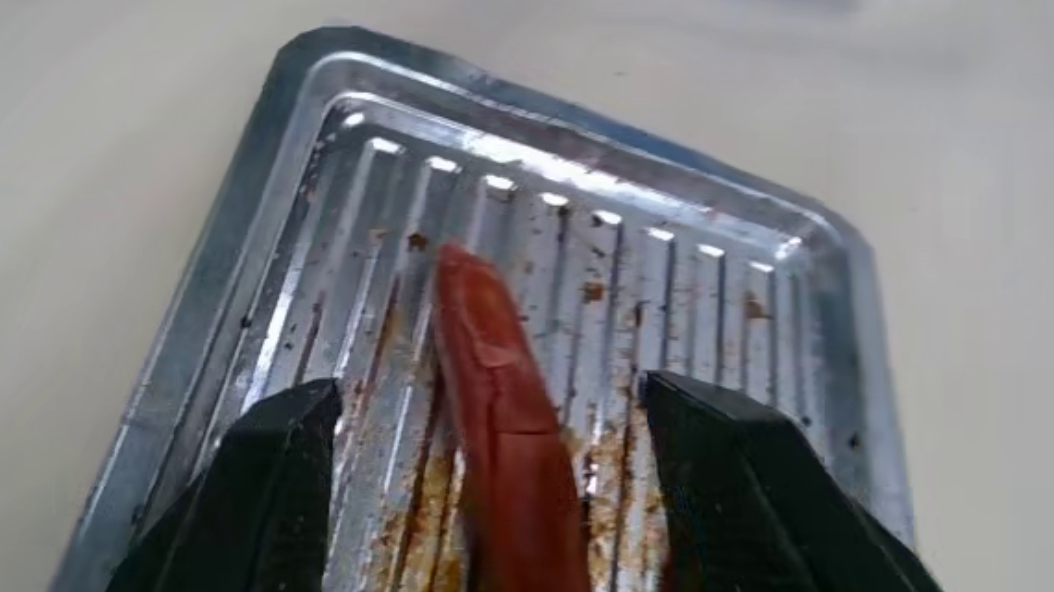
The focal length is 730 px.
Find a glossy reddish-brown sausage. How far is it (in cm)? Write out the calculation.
Pixel: (507, 505)
Endpoints: (471, 524), (580, 504)
Size in pixels = sqrt((580 - 471)^2 + (524 - 504)^2) = 111 px
True size: about 1.9 cm
Depth = focal length * true size / size in pixels = 730 * 1.9 / 111 = 12.5 cm
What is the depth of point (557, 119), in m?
0.163
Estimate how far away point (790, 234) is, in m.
0.175
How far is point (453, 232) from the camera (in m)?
0.150
